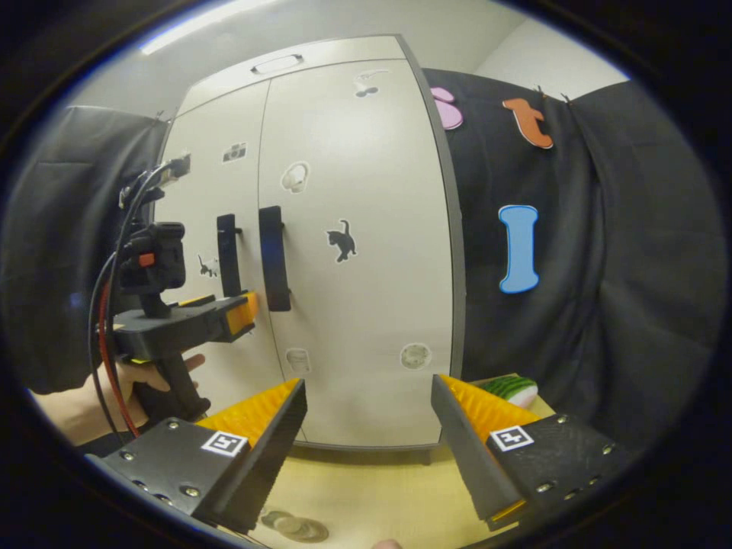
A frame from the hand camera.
<question>Say the depth of the surface at x=310, y=370. Answer in a sentence.</question>
<answer>By my estimate, the surface at x=310, y=370 is 329 mm from the camera.</answer>
<question>Now determine: the surface at x=527, y=387 or the surface at x=432, y=247, which is farther from the camera? Answer in a sentence.</question>
<answer>Given the surface at x=527, y=387 and the surface at x=432, y=247, the farther one from the lens is the surface at x=527, y=387.</answer>
<question>Which is farther from the spot the photo was taken from, the surface at x=538, y=287 or the surface at x=368, y=431? Answer in a sentence.</question>
<answer>Seen from the camera, of the surface at x=538, y=287 and the surface at x=368, y=431 the further one is the surface at x=538, y=287.</answer>
<question>Looking at this photo, would you say the surface at x=451, y=436 is nearer to the camera than the surface at x=356, y=174? Reply YES or NO.</question>
<answer>YES</answer>
<question>What's the straight distance from the surface at x=310, y=370 over to the surface at x=356, y=174? Answer in a sentence.</question>
<answer>Between the surface at x=310, y=370 and the surface at x=356, y=174, the distance is 317 mm.</answer>
<question>Please determine how far apart the surface at x=527, y=387 and the surface at x=451, y=436 are. Answer in a sentence.</question>
<answer>The surface at x=527, y=387 and the surface at x=451, y=436 sit about 531 mm from each other.</answer>
